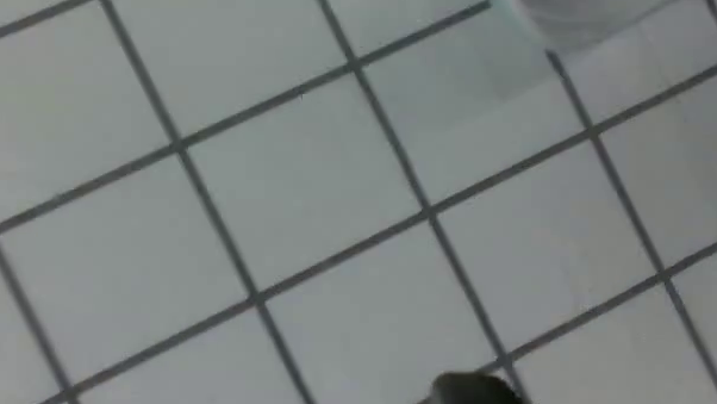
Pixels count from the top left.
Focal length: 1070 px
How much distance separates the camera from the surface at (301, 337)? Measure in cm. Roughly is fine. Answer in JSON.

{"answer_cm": 25}

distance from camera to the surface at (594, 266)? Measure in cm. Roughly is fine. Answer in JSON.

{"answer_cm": 28}

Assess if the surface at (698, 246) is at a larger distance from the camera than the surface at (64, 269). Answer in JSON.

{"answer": true}

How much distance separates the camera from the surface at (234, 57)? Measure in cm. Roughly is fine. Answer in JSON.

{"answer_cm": 25}

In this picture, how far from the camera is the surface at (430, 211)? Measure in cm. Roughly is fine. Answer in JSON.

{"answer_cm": 26}

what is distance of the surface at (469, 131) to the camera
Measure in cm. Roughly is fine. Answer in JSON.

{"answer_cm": 27}

